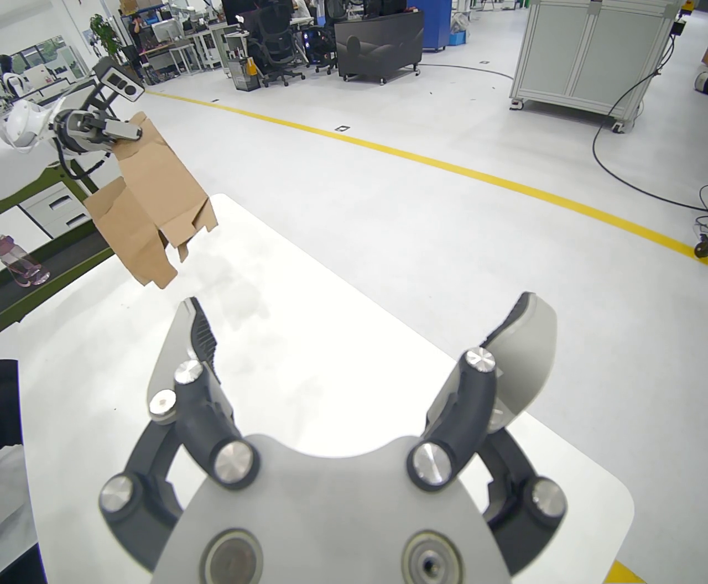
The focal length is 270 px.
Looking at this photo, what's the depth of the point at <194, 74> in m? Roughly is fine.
approx. 4.0 m
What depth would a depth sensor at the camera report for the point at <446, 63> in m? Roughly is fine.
approx. 3.5 m
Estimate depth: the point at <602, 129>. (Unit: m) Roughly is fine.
approx. 2.0 m
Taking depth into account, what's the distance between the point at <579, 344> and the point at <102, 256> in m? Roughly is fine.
approx. 1.8 m
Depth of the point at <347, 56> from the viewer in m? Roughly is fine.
approx. 3.0 m
